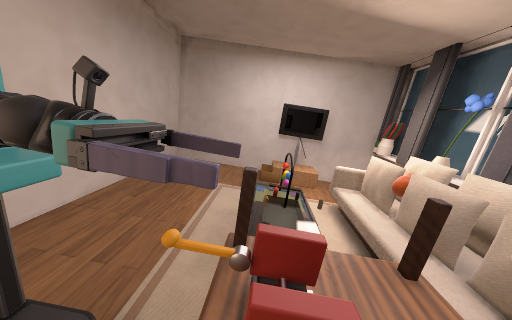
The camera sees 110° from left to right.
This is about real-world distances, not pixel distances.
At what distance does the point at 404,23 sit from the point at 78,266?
417.7 cm

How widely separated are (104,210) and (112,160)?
255.1 cm

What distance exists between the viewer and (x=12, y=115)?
0.216 meters

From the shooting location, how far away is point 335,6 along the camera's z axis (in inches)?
83.93

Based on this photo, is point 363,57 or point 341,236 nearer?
point 341,236

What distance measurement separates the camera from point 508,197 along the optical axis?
1459 millimetres

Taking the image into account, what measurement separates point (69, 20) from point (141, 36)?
42.46 inches

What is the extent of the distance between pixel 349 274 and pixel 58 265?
6.582 ft

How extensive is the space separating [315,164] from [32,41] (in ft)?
14.685

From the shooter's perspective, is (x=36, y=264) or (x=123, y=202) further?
(x=123, y=202)

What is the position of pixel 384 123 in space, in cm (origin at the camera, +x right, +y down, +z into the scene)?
(275.2, -78.2, 385.4)

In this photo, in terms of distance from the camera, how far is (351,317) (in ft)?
0.920

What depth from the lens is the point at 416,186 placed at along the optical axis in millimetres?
1749

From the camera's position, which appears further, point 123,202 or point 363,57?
point 363,57

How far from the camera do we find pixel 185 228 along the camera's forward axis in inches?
76.81

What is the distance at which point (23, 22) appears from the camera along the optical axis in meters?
1.493

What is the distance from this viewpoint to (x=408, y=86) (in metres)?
3.698

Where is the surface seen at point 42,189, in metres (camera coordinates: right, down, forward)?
(-2.159, 0.298, 1.820)

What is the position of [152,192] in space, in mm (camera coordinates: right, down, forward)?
(-1503, 472, 2612)

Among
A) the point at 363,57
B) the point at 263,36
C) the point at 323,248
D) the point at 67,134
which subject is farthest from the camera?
the point at 363,57

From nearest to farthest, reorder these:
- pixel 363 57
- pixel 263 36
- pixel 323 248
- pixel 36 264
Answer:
pixel 323 248 < pixel 36 264 < pixel 263 36 < pixel 363 57

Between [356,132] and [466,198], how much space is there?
2.923m

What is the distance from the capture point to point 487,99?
2038 mm
